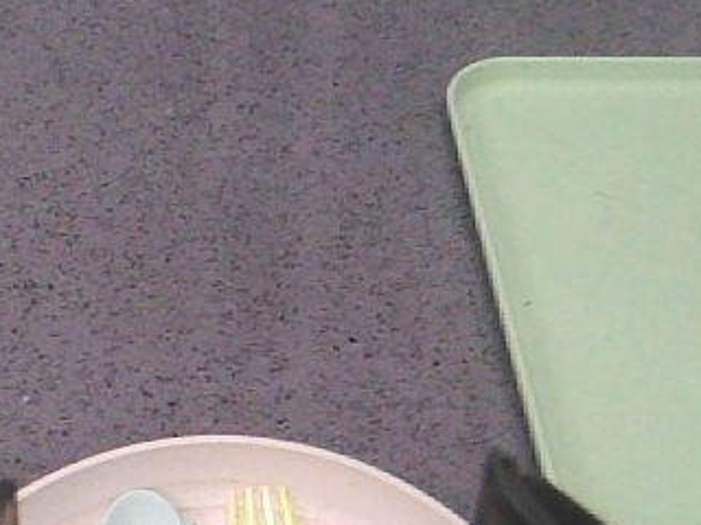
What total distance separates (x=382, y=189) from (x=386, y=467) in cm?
14.0

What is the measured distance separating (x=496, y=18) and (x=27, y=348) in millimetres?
306

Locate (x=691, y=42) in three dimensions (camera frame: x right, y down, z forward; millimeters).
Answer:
(167, -108, 559)

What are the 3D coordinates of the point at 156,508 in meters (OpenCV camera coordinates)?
(-0.060, 0.076, 0.325)

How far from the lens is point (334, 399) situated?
1.249 feet

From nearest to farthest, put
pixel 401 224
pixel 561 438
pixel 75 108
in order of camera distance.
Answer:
pixel 561 438 → pixel 401 224 → pixel 75 108

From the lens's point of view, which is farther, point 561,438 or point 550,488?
point 561,438

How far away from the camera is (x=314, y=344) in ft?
1.302

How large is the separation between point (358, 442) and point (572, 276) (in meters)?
0.118

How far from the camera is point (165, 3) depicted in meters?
0.551

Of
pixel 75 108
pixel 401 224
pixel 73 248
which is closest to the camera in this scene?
pixel 73 248

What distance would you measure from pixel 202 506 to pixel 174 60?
0.255 metres

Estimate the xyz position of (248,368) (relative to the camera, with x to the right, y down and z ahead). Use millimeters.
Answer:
(-37, 39, 387)

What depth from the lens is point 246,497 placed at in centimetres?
33.5

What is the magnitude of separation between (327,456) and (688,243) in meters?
0.196

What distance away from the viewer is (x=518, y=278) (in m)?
0.427

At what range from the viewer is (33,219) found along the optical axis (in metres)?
0.430

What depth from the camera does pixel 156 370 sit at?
38.2 cm

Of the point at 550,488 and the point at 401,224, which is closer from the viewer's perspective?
the point at 550,488

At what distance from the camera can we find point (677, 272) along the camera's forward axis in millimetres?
436

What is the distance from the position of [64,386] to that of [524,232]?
0.195 m

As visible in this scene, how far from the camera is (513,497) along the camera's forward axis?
11.0 centimetres

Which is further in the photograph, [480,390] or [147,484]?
[480,390]
